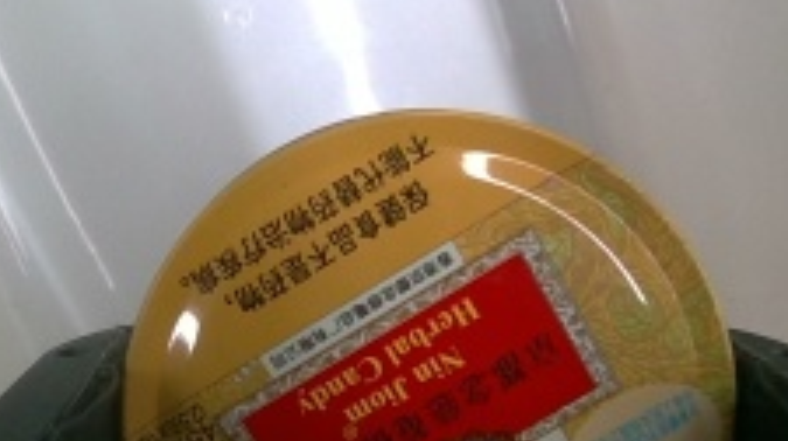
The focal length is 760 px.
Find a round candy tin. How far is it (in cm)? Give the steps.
Position in the image: (432, 376)
Edges: (127, 409), (730, 409)
Apparent size = 730 − 127 = 603 px
True size ≈ 6.0 cm
Distance from the camera = focal length × true size ÷ apparent size = 760 × 6.0 ÷ 603 = 7.6 cm
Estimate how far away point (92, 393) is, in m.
0.077
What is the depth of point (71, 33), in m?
0.171
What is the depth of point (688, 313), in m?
0.074
